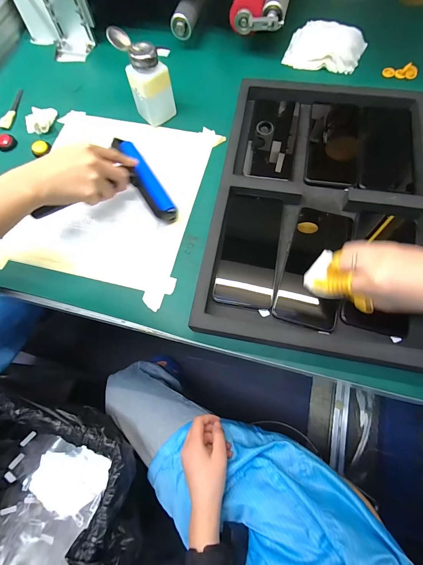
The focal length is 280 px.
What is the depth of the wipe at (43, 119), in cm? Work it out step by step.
Endpoints: (25, 117), (57, 117)
Real size ≈ 5.5 cm
Size in pixels = 57 − 25 = 32 px
Distance = focal length × real size ÷ size in pixels = 280 × 5.5 ÷ 32 = 48.1 cm
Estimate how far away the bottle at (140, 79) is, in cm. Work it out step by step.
Endpoints: (117, 27), (159, 126)
Real size ≈ 16.6 cm
Size in pixels = √((159 − 117)² + (126 − 27)²) = 108 px
Distance = focal length × real size ÷ size in pixels = 280 × 16.6 ÷ 108 = 43.0 cm
